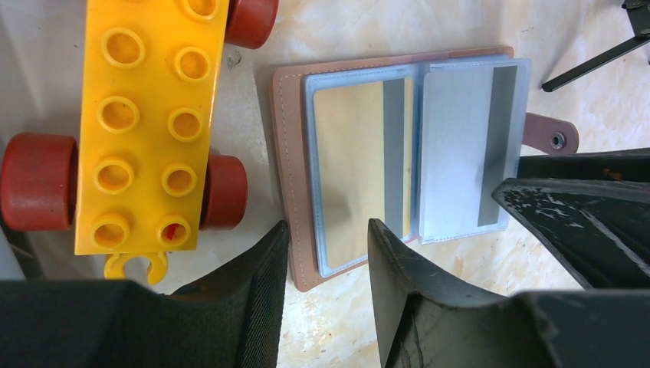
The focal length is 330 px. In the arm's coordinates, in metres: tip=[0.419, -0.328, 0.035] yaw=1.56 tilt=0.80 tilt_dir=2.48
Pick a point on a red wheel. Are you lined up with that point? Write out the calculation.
Red wheel: pixel (39, 162)
Spot straight below the gripper: (322, 222)
Error right in the image ≈ -0.092 m
Error up in the image ≈ 0.041 m
Image right, in the arm's axes = (cos(yaw), sin(yaw)) = (cos(1.56), sin(1.56)) = (0.011, 1.000)
Image up, in the arm's axes = (-sin(yaw), cos(yaw)) = (-1.000, 0.011)
Move = error right × image right + error up × image up = -0.092 × (0.011, 1.000) + 0.041 × (-1.000, 0.011) = (-0.042, -0.092) m
Goal = tip + move = (0.419, -0.328) + (-0.042, -0.092) = (0.377, -0.420) m
Length of the move = √((-0.042)² + (-0.092)²) = 0.101 m
Lined up (within 0.02 m)? 0.101 ≥ 0.02, so no
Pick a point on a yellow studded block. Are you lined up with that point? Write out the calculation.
Yellow studded block: pixel (154, 38)
Spot straight below the gripper: (322, 222)
Error right in the image ≈ -0.064 m
Error up in the image ≈ 0.071 m
Image right, in the arm's axes = (cos(yaw), sin(yaw)) = (cos(1.56), sin(1.56)) = (0.011, 1.000)
Image up, in the arm's axes = (-sin(yaw), cos(yaw)) = (-1.000, 0.011)
Move = error right × image right + error up × image up = -0.064 × (0.011, 1.000) + 0.071 × (-1.000, 0.011) = (-0.072, -0.063) m
Goal = tip + move = (0.419, -0.328) + (-0.072, -0.063) = (0.347, -0.391) m
Length of the move = √((-0.072)² + (-0.063)²) = 0.096 m
Lined up (within 0.02 m)? 0.096 ≥ 0.02, so no
